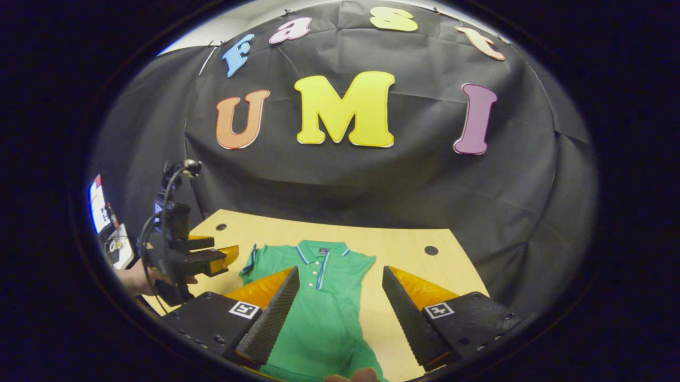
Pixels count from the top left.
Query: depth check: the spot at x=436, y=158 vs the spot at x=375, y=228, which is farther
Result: The spot at x=375, y=228
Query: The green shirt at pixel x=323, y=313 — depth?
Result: 0.303 m
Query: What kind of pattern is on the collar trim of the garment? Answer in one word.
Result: Stripes
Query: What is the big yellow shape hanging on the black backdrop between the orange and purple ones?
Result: A letter M
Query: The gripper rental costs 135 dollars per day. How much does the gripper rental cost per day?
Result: 135 dollars
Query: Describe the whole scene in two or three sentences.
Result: A green collared shirt lies on a pale wooden table in front of a black fabric backdrop. Colorful letters spelling "Fast UMI" hang on the backdrop. Gripper jaws with black and orange parts reach in from the bottom, and another black and orange gripper is on the left.
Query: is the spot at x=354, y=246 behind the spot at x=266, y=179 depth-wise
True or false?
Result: False
